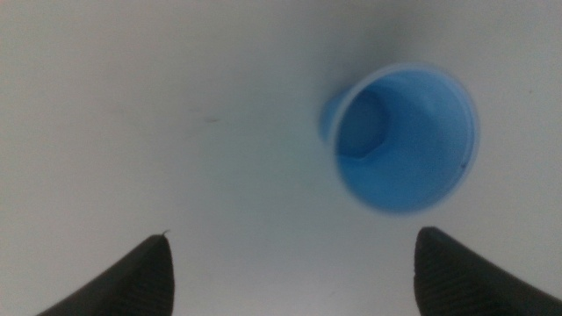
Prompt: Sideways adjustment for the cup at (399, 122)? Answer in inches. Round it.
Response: Right by 3 inches

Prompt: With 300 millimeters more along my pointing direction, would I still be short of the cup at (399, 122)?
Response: No

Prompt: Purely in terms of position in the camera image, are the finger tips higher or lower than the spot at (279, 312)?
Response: Higher

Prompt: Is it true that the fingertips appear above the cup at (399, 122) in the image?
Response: No

